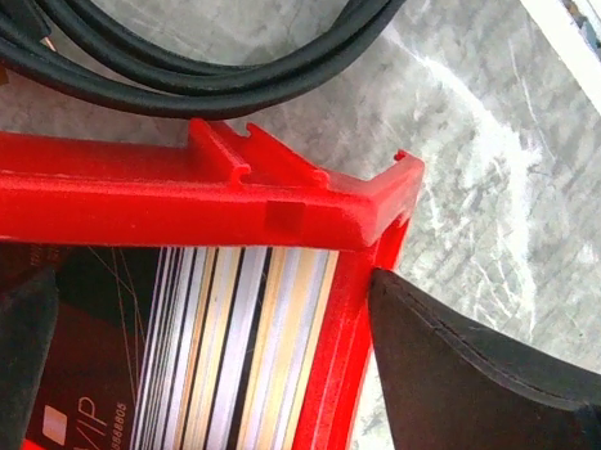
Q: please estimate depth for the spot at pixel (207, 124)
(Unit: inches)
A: The camera is 5.9 inches from the spot at pixel (207, 124).
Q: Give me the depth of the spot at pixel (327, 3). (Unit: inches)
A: Depth: 6.4 inches.
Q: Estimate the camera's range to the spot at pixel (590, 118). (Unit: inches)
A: The camera is 8.3 inches from the spot at pixel (590, 118).
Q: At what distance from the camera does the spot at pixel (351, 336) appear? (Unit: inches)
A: Somewhere near 5.9 inches.
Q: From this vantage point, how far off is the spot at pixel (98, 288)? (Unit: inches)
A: About 5.3 inches from the camera.
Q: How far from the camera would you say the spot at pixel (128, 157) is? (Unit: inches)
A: It's roughly 5.4 inches from the lens.
